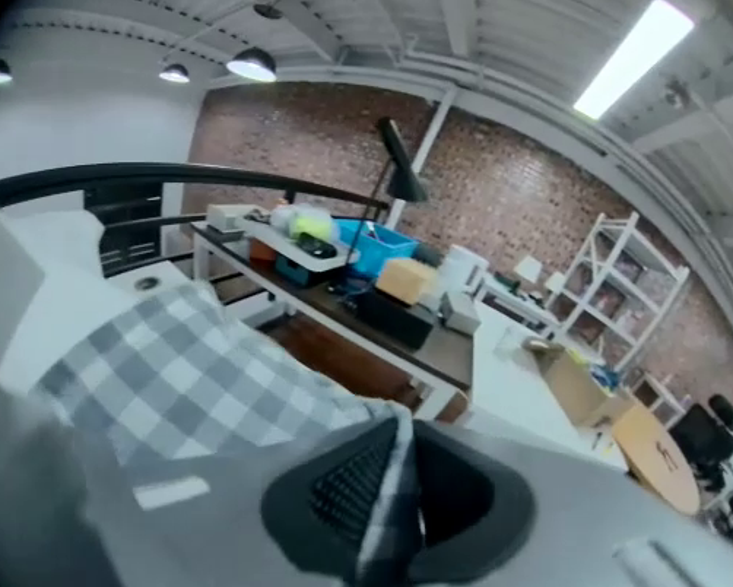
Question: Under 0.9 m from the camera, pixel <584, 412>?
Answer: yes

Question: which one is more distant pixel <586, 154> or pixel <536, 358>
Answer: pixel <586, 154>

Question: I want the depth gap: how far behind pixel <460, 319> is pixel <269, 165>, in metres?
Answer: 2.73 m

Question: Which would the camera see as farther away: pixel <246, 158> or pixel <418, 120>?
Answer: pixel <246, 158>

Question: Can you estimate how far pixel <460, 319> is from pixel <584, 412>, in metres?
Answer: 0.49 m

